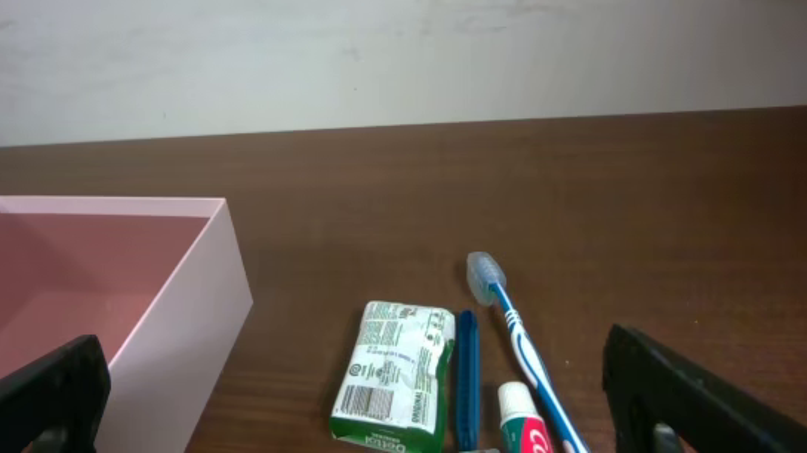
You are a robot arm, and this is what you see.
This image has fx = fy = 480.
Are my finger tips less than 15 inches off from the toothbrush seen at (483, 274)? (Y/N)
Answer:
Y
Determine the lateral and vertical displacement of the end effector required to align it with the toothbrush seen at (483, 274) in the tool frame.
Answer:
Move 9.9 centimetres right and 12.1 centimetres down.
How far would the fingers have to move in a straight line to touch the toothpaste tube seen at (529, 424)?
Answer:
Estimated at 18.1 centimetres.
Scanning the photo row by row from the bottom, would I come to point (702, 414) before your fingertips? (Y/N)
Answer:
Y.
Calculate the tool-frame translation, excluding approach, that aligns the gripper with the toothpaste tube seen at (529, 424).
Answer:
It's 9.2 centimetres right and 12.8 centimetres down.
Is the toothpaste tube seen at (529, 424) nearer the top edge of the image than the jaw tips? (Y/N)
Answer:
N.
